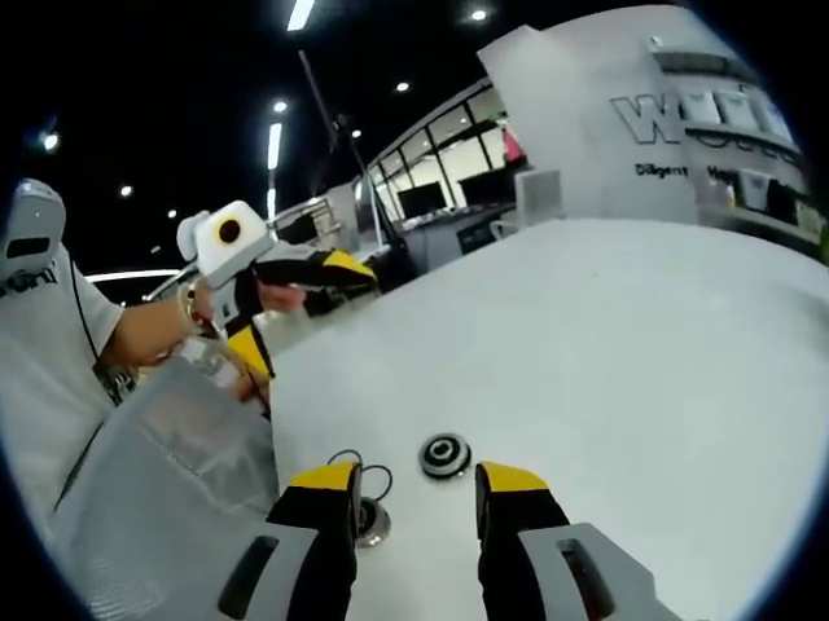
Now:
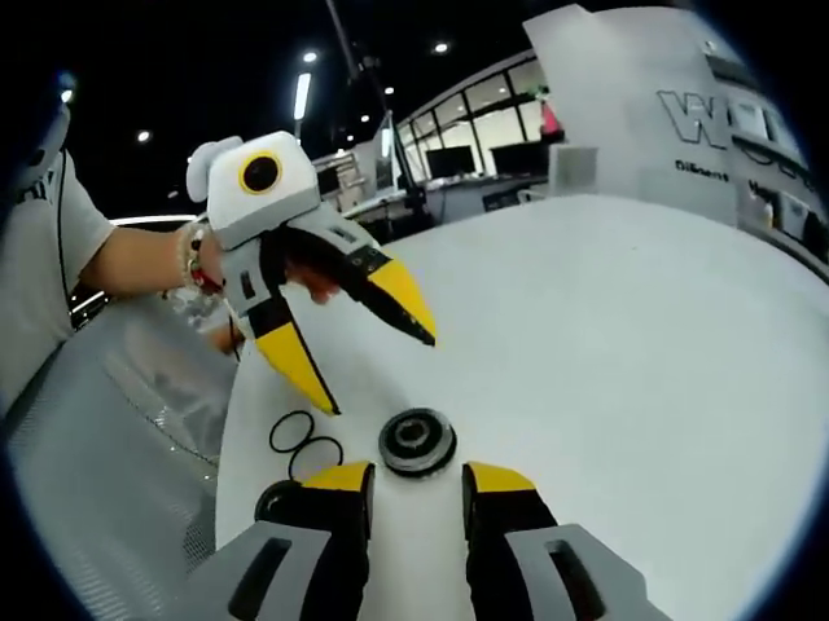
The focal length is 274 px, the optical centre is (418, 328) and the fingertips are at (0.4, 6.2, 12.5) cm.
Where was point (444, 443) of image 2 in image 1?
[464, 452]
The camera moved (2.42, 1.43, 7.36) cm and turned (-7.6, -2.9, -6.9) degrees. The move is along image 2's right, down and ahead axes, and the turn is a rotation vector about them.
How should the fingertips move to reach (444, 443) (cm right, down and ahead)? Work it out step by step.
Match in image 1: (464, 452)
Lens distortion: too large to triangulate
Estimated depth ≈ 13.3 cm
Right of the camera ≈ 1.4 cm
Down from the camera ≈ 6.0 cm
From the fingertips = (right, down, depth) - fingertips = (1.4, 6.0, 13.3) - (0.4, 6.2, 12.5) = (1.0, -0.2, 0.8) cm
Between the fingers? maybe
